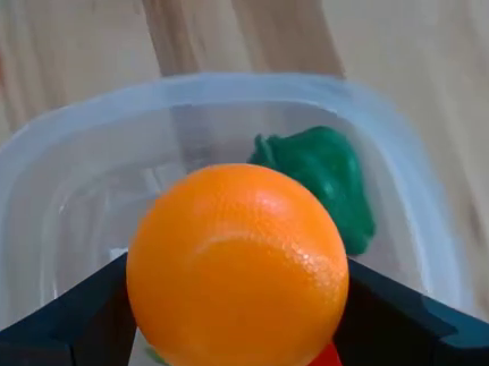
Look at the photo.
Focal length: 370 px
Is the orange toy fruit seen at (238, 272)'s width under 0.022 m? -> nope
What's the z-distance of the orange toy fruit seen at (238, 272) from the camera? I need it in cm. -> 7.2 cm
